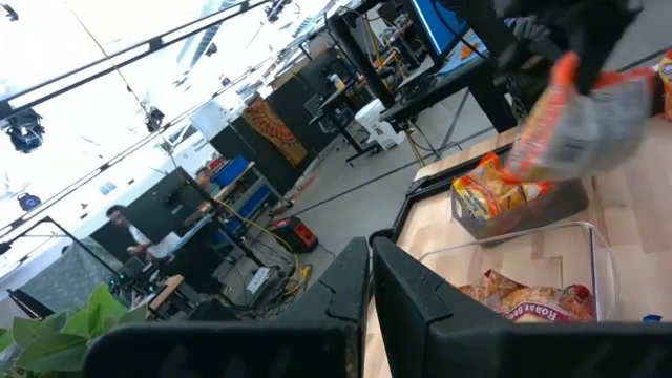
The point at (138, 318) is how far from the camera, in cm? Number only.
29.7
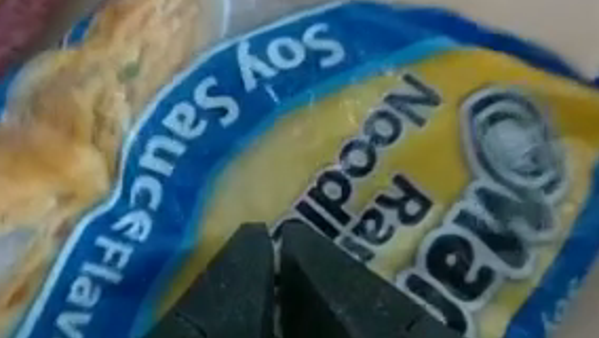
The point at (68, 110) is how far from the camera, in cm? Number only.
12.1
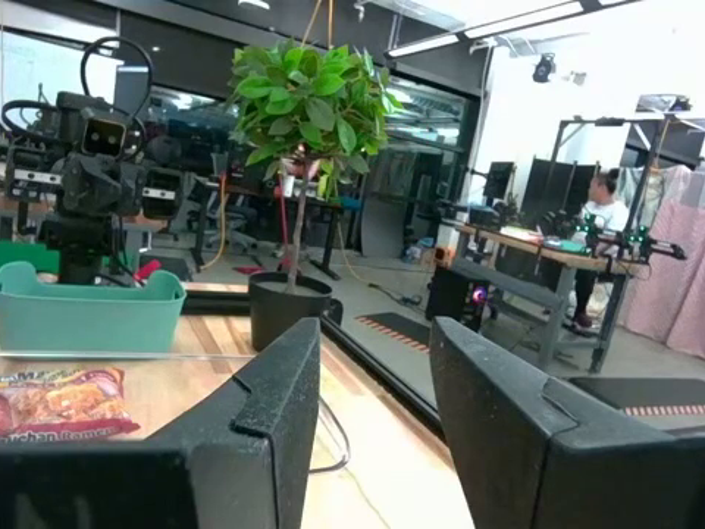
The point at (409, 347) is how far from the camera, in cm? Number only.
313.2
